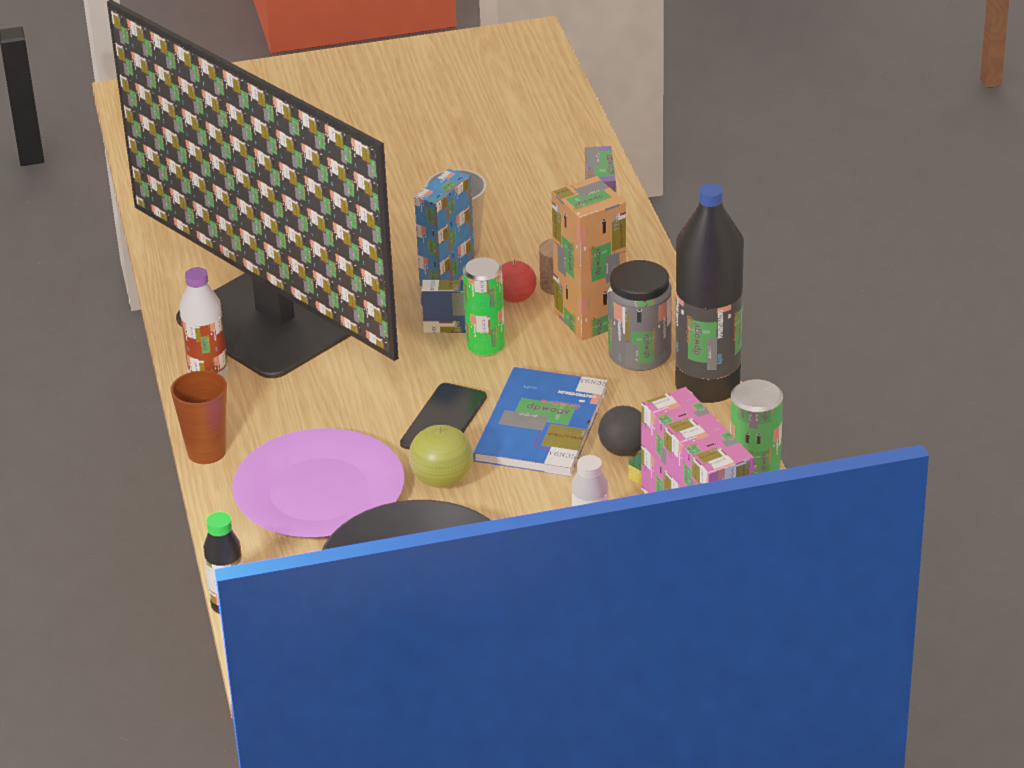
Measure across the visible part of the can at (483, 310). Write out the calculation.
Actual span ≈ 14.0 cm
Edges: (482, 258), (485, 356)
Apparent span = √((485 − 482)² + (356 − 258)²) = 98 px
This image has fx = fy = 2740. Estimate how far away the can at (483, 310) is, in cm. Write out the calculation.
Distance = focal length × actual span ÷ apparent span = 2740 × 14.0 ÷ 98 = 391.4 cm
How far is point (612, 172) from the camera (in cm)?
378.0
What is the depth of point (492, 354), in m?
3.761
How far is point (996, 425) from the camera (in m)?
4.585
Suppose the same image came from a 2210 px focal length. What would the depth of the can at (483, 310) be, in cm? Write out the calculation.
Distance = focal length × actual span ÷ apparent span = 2210 × 14.0 ÷ 98 = 315.7 cm
